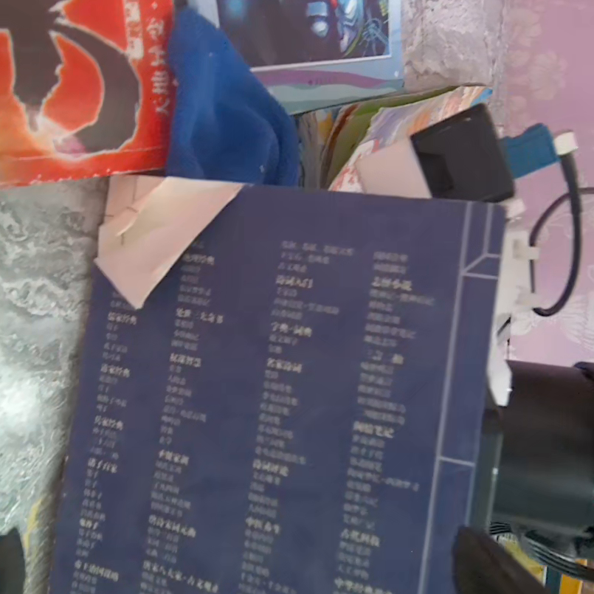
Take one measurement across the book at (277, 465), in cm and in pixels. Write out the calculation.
True size: about 12.9 cm
Edge pixels: (68, 442), (472, 488)
Size in pixels = sqrt((472 - 68)^2 + (488 - 442)^2) = 407 px
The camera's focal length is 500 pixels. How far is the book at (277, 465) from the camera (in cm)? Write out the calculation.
Depth = focal length * true size / size in pixels = 500 * 12.9 / 407 = 15.8 cm
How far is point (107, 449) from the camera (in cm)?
17.0
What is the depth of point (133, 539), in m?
0.165
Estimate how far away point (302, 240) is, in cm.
15.5
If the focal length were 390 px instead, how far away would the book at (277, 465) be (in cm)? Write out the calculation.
Depth = focal length * true size / size in pixels = 390 * 12.9 / 407 = 12.4 cm
